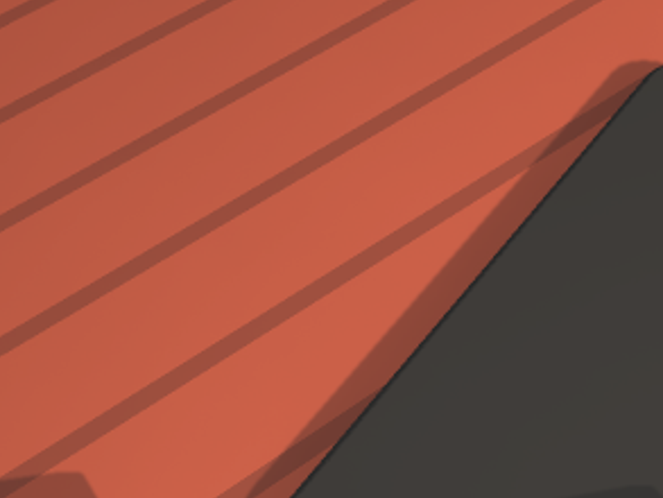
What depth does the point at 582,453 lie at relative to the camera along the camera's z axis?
0.567 feet

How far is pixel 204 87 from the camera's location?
0.819 feet

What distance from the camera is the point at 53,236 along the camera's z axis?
0.236 metres

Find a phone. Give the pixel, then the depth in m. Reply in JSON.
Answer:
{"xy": [598, 413], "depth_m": 0.176}

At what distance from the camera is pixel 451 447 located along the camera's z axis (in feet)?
0.590

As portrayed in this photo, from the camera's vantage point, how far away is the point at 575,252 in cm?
19.4

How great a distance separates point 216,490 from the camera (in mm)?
196
